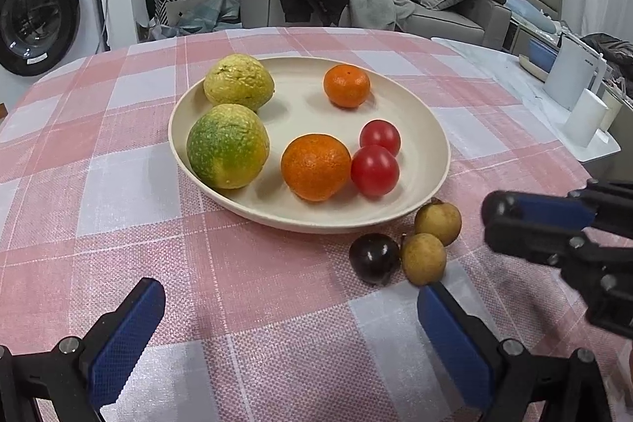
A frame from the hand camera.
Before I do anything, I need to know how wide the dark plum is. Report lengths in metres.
roughly 0.025 metres
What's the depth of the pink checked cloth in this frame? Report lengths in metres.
roughly 0.173 metres
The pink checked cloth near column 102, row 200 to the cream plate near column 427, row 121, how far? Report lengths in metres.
roughly 0.244 metres
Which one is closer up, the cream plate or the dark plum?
the dark plum
